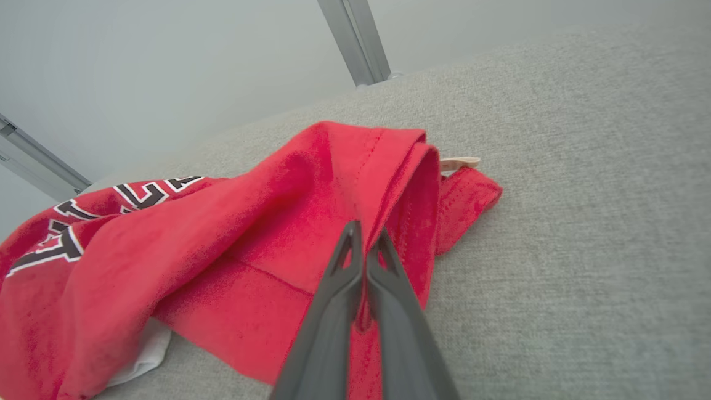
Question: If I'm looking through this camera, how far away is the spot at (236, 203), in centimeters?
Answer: The depth is 13.9 centimeters.

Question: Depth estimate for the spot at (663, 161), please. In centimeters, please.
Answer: I'd estimate 13.0 centimeters.

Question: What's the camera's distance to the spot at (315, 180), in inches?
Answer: About 5.6 inches.

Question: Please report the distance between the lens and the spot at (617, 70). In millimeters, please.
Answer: That's 180 millimeters.

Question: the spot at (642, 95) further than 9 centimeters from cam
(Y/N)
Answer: Y.

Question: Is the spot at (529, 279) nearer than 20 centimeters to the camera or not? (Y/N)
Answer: Y.

